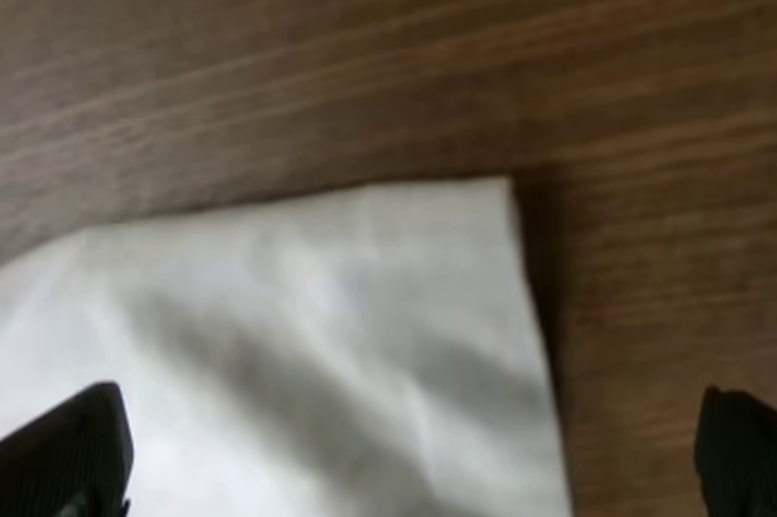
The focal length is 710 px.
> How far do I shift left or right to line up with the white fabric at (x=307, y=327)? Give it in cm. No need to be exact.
left by 2 cm
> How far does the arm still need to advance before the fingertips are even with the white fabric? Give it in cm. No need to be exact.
4 cm
